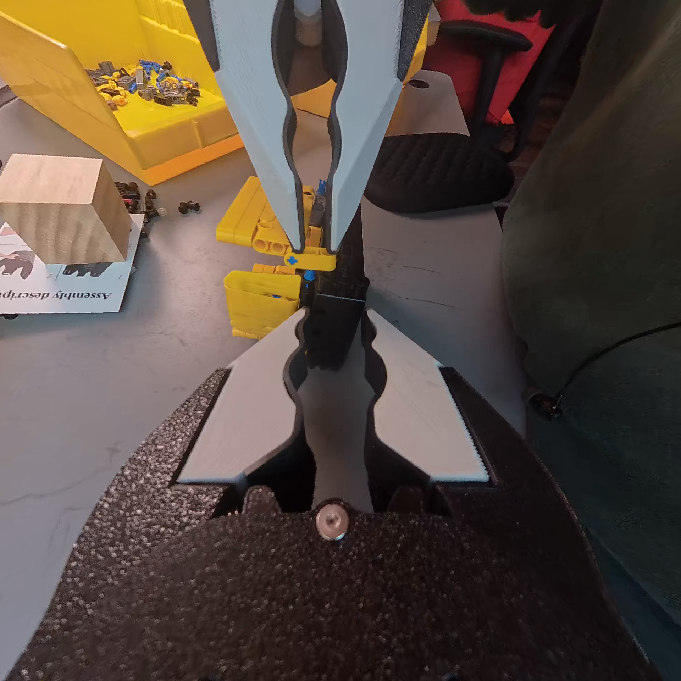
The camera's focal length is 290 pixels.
Query: Does point column 219, row 657 or point column 146, row 155 sit farther from the camera? Reply in plain English.
Result: Point column 146, row 155, it's more distant.
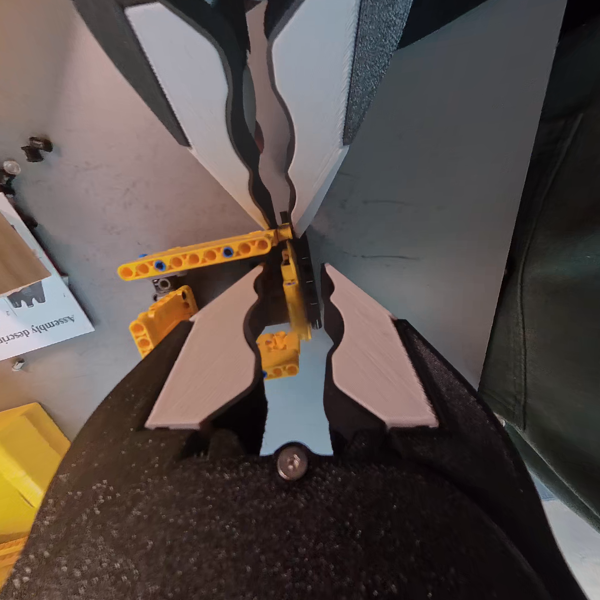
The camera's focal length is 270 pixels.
Query: Does point column 426, row 307 or point column 473, row 84 sit farther from the camera? Reply in plain English.
Result: Point column 426, row 307, it's more distant.
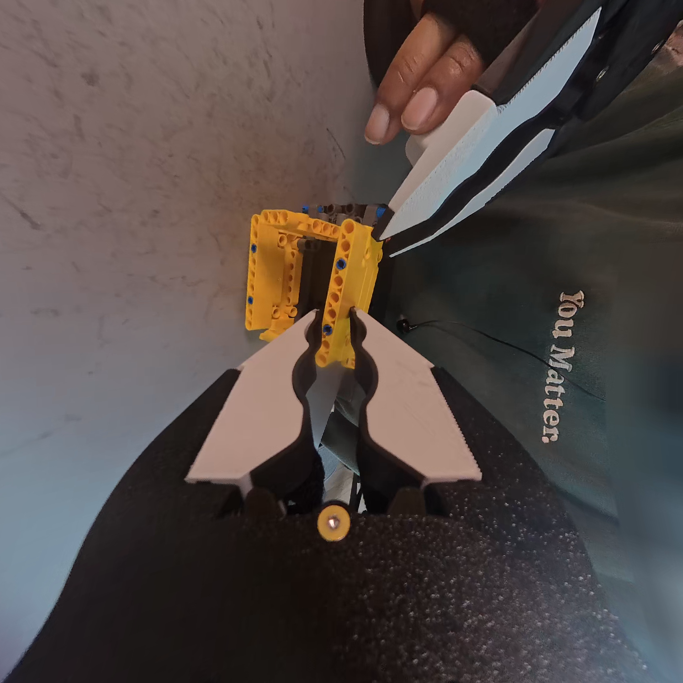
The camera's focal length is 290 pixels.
Query: Does point column 74, row 671 or point column 268, row 258 sit farther from the camera? Reply in plain English.
Result: Point column 268, row 258, it's more distant.
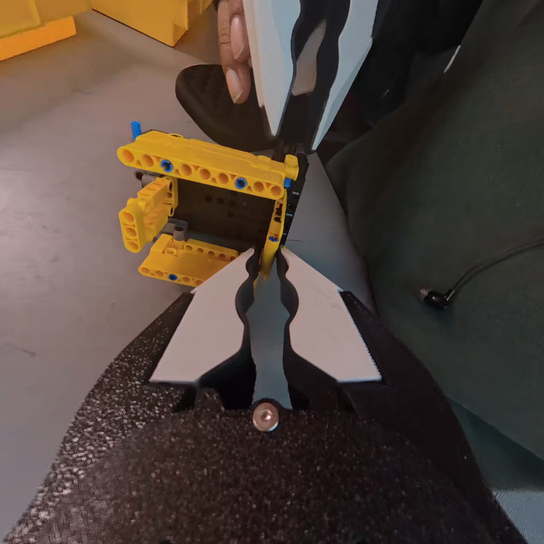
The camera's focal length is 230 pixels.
Query: Does point column 274, row 408 or point column 535, row 365 sit farther from the camera? Reply in plain English.
Result: Point column 535, row 365, it's more distant.
